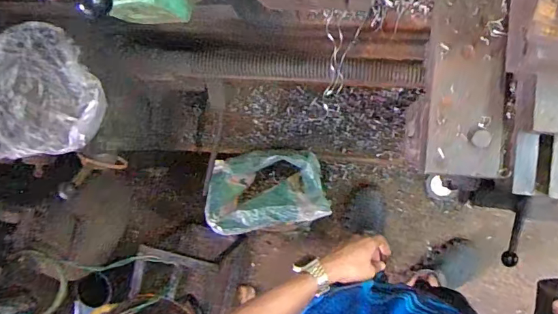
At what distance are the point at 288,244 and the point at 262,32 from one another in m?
0.746

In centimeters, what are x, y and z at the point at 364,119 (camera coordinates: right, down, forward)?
(19.8, -8.7, 102.7)

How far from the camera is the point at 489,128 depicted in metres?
0.544

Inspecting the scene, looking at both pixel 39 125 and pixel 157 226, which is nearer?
pixel 39 125

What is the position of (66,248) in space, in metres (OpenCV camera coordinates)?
(-0.570, 0.245, 1.218)

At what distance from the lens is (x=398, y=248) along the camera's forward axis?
1.398 m

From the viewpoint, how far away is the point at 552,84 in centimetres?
47.2

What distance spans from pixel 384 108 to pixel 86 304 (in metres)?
1.174

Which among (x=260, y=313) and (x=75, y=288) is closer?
(x=260, y=313)

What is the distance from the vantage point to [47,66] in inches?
28.55

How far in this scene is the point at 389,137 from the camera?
1.020m

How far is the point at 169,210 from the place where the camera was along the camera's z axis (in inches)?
56.92

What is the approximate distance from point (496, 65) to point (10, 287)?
1461 mm

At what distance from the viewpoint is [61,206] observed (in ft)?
3.792

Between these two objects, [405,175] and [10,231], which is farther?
[405,175]

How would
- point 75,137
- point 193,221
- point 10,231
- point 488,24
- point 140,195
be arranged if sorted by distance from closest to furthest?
point 488,24 → point 75,137 → point 10,231 → point 140,195 → point 193,221

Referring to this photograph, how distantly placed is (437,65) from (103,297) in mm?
1342

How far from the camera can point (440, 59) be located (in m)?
0.555

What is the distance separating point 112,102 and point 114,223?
24.49 inches

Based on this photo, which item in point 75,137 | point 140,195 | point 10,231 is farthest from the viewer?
point 140,195

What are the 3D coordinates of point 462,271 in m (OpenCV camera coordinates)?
(0.576, 0.358, 1.375)

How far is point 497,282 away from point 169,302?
3.152 ft

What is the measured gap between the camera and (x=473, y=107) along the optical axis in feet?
1.794
